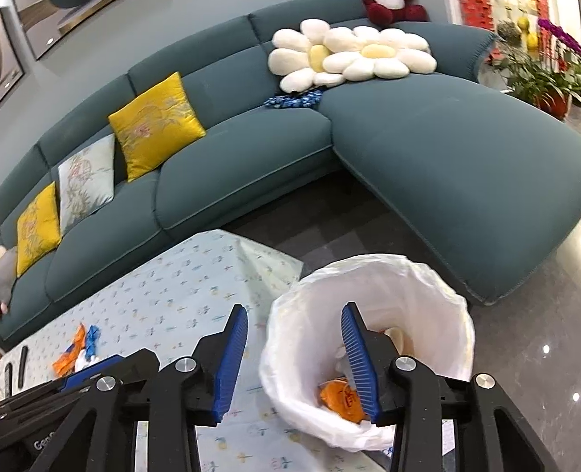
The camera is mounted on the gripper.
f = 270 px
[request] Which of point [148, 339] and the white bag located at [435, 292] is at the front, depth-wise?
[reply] The nearer one is the white bag located at [435, 292].
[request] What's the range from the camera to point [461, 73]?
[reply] It's roughly 927 millimeters from the lens.
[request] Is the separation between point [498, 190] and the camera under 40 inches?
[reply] yes
